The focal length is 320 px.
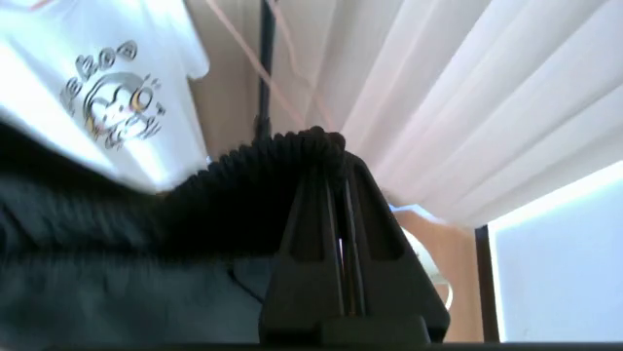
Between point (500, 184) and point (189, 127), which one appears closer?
point (189, 127)

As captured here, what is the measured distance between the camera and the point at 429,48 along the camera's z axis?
0.669m

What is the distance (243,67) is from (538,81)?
0.716 m

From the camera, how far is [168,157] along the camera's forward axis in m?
0.831

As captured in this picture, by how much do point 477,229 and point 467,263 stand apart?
0.163 m

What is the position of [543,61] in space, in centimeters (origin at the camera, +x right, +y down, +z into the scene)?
(47.3, -23.1, 63.6)

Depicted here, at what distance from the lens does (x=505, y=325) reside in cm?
110.2

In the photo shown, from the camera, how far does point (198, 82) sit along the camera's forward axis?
83.0 centimetres

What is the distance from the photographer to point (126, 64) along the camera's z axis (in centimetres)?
56.7

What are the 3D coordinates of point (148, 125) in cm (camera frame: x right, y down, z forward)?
(-36.1, -11.3, 70.5)

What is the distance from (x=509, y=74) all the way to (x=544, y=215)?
65.1 centimetres

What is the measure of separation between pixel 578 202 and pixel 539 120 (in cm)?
39.1

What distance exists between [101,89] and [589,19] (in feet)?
2.826

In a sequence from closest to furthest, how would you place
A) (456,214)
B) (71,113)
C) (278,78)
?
(71,113), (278,78), (456,214)

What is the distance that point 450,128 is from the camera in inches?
34.63

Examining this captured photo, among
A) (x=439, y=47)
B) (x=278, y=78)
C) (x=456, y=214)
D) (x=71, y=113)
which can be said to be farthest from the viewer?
(x=456, y=214)

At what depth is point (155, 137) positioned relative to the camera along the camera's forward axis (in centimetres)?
74.6

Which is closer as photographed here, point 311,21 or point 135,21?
point 135,21

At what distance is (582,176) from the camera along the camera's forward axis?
93.9cm

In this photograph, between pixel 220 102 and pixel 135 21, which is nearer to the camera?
pixel 135 21

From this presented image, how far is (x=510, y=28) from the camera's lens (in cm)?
59.0

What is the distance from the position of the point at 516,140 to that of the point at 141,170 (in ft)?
3.286

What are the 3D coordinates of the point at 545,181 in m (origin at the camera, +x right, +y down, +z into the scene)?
(0.752, 0.019, 1.002)
